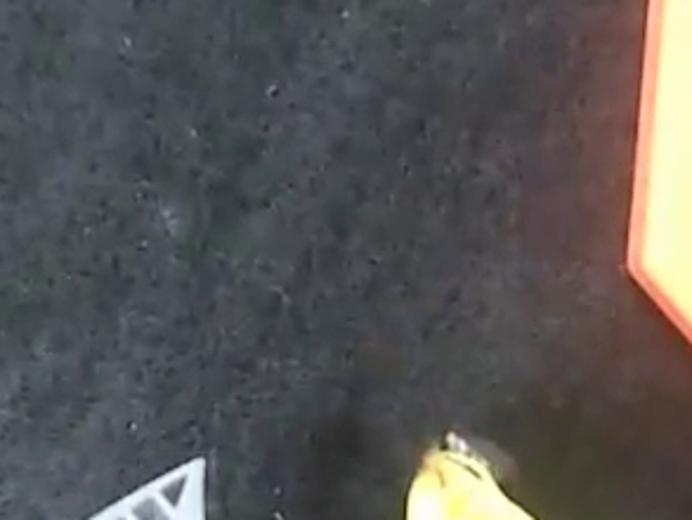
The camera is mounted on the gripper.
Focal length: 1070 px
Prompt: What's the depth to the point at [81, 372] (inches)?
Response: 5.3 in

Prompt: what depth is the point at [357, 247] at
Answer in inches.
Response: 5.4 in

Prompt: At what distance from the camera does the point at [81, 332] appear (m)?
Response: 0.136 m

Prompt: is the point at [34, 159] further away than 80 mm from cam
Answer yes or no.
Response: Yes

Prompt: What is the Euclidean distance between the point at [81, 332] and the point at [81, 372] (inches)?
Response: 0.2 in

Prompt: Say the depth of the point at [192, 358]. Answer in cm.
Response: 13.6 cm

